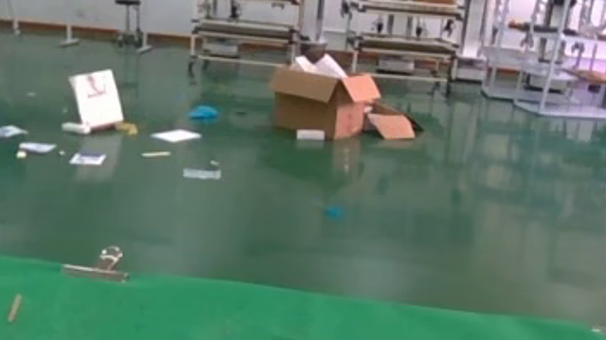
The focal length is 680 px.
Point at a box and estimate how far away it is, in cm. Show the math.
Position in the image: (311, 100)
Opposite edges: (275, 100), (362, 108)
Apparent size = sqrt((362 - 275)**2 + (108 - 100)**2) = 87 px
Actual size ~ 57.1 cm
Distance from the camera = focal length * actual size / apparent size = 680 * 57.1 / 87 = 446.3 cm
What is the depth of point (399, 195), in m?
3.397
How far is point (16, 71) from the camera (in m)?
5.255
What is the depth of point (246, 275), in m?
2.492
